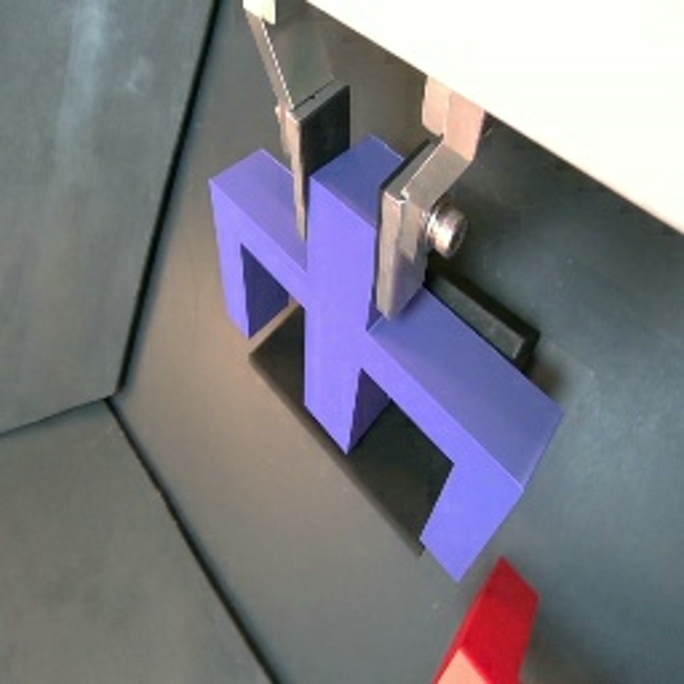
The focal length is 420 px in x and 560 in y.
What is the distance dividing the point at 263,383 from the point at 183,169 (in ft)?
0.47

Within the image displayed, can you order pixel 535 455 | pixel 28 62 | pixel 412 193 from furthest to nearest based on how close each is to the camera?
pixel 28 62, pixel 535 455, pixel 412 193

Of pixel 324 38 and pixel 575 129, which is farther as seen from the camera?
pixel 324 38

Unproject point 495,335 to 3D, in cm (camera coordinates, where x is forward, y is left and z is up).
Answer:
(15.3, -5.9, 0.2)

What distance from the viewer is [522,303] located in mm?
192

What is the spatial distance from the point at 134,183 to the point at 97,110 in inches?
1.69

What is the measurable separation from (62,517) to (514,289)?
0.36 m

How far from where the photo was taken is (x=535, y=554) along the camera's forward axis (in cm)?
19.2

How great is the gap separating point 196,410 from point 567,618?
25.6 cm

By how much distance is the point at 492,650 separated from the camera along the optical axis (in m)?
0.15

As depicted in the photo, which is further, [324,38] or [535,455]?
[324,38]

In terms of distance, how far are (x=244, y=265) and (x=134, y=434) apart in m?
0.23

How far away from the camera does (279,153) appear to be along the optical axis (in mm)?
268

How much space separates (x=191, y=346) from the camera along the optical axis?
1.054 feet

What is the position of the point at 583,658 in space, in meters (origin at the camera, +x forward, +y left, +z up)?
(0.182, -0.110, -0.105)

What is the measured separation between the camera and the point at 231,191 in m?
0.19

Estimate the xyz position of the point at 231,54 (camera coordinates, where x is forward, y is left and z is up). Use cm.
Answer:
(28.9, 7.2, 15.0)

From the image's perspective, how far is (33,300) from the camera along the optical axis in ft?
1.10

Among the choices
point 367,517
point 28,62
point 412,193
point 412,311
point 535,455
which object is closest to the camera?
point 412,193

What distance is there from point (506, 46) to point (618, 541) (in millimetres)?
172

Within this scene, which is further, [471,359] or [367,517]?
[367,517]

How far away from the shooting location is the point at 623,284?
0.560ft

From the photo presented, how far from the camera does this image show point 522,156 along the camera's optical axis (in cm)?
19.0
